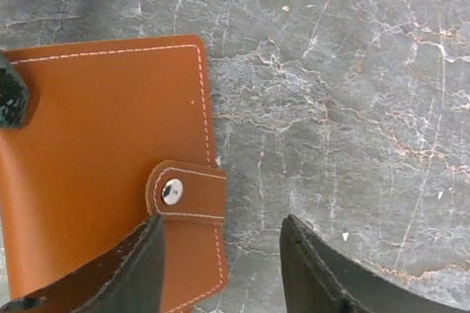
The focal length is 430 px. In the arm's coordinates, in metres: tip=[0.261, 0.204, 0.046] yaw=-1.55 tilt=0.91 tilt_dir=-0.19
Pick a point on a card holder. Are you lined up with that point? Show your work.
Card holder: pixel (105, 164)
Going straight down, the gripper lands at: (213, 218)
Error right in the image ≈ -0.040 m
Error up in the image ≈ 0.021 m
Image right, in the arm's axes = (cos(yaw), sin(yaw)) = (cos(-1.55), sin(-1.55)) = (0.021, -1.000)
Image up, in the arm's axes = (-sin(yaw), cos(yaw)) = (1.000, 0.021)
Move = error right × image right + error up × image up = -0.040 × (0.021, -1.000) + 0.021 × (1.000, 0.021) = (0.020, 0.040) m
Goal = tip + move = (0.261, 0.204) + (0.020, 0.040) = (0.281, 0.244) m
Length of the move = √(0.020² + 0.040²) = 0.045 m
Lined up (within 0.02 m)? 0.045 ≥ 0.02, so no
